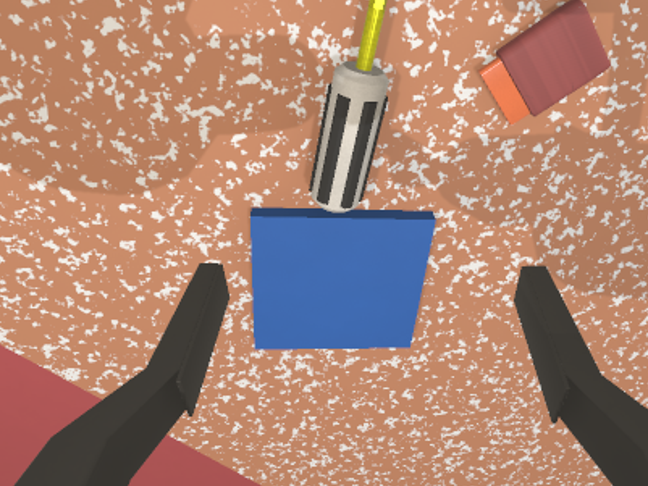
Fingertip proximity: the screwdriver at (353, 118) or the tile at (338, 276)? the screwdriver
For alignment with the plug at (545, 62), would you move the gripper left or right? right
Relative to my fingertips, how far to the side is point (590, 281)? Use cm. right by 13.4 cm
